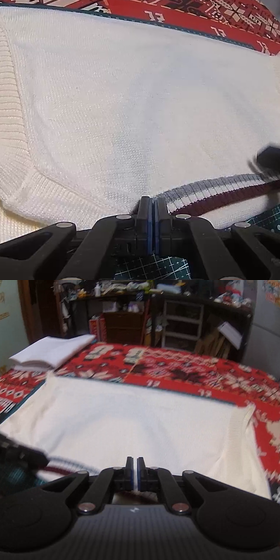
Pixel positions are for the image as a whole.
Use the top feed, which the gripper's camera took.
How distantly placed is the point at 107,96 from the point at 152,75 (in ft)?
0.174

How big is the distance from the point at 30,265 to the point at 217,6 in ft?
1.643

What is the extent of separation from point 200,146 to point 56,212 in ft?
0.414

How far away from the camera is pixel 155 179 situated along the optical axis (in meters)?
0.182

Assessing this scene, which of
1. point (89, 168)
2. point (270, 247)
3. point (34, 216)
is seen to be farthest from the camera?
point (89, 168)

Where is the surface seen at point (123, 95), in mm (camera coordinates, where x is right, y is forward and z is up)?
(-13, 204, 33)

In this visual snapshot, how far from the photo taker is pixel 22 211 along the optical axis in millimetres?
129

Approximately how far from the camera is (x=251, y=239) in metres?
0.081

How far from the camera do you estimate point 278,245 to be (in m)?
0.077

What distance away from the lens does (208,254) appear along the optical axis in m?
0.074

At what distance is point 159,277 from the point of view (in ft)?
0.510

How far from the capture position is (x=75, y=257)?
73 millimetres

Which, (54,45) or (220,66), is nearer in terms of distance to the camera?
(54,45)

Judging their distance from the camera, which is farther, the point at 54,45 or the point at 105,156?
the point at 54,45

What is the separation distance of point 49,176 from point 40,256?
8.1 centimetres

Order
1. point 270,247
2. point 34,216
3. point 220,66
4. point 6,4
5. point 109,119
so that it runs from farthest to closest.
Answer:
1. point 220,66
2. point 6,4
3. point 109,119
4. point 34,216
5. point 270,247

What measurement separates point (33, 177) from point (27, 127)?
33 mm

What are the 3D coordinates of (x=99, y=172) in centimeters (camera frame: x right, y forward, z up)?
(-2.5, 16.5, -2.0)

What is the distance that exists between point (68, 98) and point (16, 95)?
0.037 m

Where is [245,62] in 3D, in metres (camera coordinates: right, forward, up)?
(0.132, 0.315, 0.098)

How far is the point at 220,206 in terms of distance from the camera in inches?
7.57

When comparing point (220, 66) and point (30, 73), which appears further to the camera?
point (220, 66)

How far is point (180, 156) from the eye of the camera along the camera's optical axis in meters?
0.201
